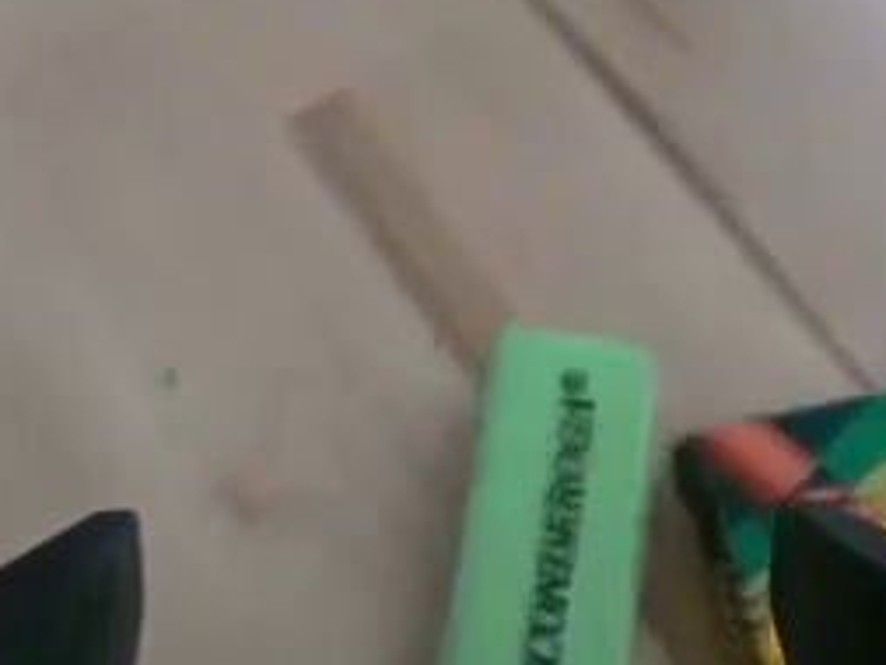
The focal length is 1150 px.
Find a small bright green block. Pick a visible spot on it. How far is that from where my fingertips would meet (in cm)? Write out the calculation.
Where the fingertips would meet: at (482, 571), depth ~ 10.9 cm
Small bright green block: at (537, 582), depth ~ 13.6 cm
Ahead = object depth - fingertip depth = 13.6 - 10.9 = 2.7 cm
Right of the fingertips ~ 0.9 cm
Down from the fingertips ~ 0.6 cm
Total distance = sqrt(ahead**2 + right**2 + down**2) = sqrt(2.7**2 + 0.9**2 + 0.6**2) = 2.9 cm
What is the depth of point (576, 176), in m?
0.17
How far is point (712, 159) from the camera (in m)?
0.17
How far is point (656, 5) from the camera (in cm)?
17.7
